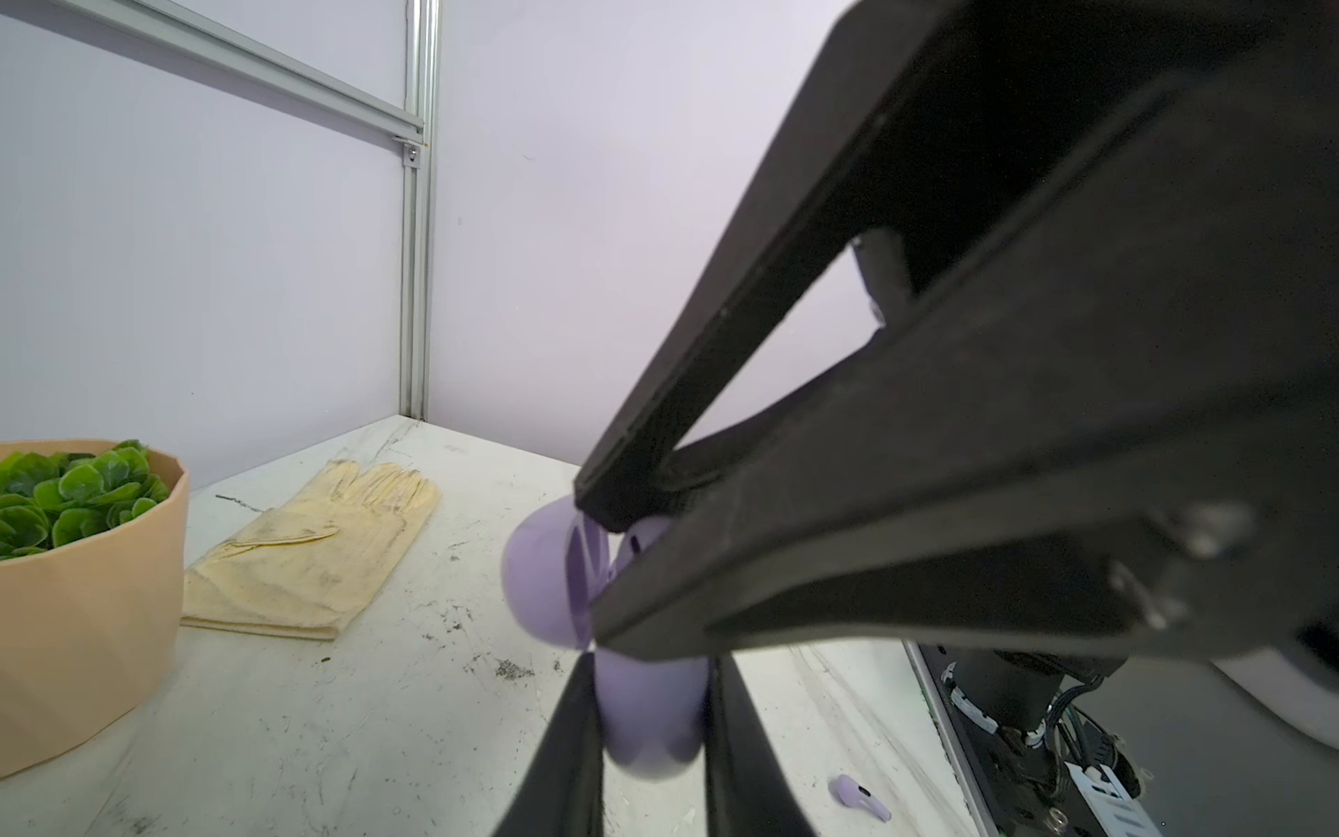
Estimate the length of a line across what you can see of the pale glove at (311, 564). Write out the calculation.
True span ≈ 21.7 cm
Edge pixels: (225, 629), (427, 480)
Apparent span = √((427 - 225)² + (629 - 480)²) = 251 px
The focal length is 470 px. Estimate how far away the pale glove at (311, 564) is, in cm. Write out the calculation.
Depth = focal length · true span / apparent span = 470 · 21.7 / 251 = 40.6 cm
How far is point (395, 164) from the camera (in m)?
0.660
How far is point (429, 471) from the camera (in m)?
0.590
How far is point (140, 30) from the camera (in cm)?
36.1
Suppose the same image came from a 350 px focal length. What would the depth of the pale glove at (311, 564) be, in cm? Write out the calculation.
Depth = focal length · true span / apparent span = 350 · 21.7 / 251 = 30.3 cm
